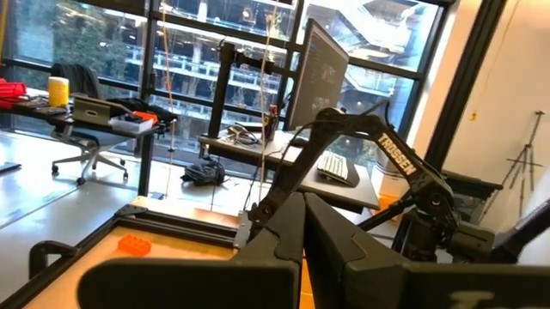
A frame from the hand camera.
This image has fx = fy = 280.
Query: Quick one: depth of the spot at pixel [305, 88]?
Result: That's 1.02 m.
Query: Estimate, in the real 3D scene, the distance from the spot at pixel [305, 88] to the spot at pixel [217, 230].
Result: Approximately 0.58 m.
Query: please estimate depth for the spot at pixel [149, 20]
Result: Roughly 3.23 m.
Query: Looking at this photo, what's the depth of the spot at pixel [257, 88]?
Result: Its depth is about 3.35 m.
